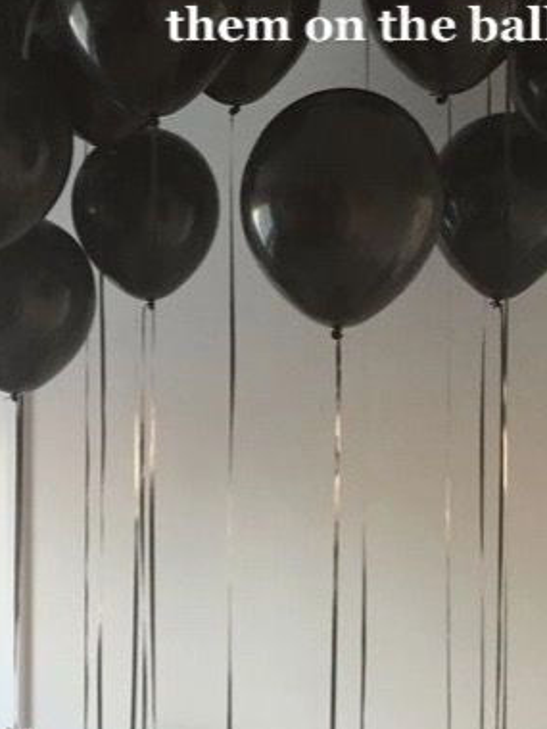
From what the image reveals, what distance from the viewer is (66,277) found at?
2230 millimetres

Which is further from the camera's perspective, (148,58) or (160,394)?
(160,394)

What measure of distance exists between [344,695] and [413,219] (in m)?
1.15

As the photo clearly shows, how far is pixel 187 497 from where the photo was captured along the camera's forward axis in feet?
9.76

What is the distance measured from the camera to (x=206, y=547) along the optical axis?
294 centimetres

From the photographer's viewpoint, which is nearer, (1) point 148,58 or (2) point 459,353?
(1) point 148,58

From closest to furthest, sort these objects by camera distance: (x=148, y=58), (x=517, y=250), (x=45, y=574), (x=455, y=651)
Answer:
(x=148, y=58) → (x=517, y=250) → (x=455, y=651) → (x=45, y=574)

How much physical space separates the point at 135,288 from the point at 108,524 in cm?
94

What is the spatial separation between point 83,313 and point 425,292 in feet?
2.27

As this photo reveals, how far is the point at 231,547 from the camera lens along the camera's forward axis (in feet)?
9.38

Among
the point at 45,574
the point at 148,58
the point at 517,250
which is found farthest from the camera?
the point at 45,574

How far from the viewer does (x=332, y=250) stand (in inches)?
70.9

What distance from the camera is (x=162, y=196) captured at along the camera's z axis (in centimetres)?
217

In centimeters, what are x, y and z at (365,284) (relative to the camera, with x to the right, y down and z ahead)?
(10, -8, 182)

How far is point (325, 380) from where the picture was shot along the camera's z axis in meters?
2.83

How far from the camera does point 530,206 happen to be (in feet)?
7.15

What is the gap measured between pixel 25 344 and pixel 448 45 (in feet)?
2.16

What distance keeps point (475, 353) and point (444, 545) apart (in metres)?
0.31

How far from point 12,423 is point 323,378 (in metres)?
0.71

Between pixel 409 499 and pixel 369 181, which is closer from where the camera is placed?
pixel 369 181

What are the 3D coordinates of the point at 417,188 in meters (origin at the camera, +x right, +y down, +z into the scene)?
(0.15, -0.19, 1.83)

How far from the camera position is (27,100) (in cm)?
193

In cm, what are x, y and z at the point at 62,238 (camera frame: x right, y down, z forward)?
(-29, -17, 226)
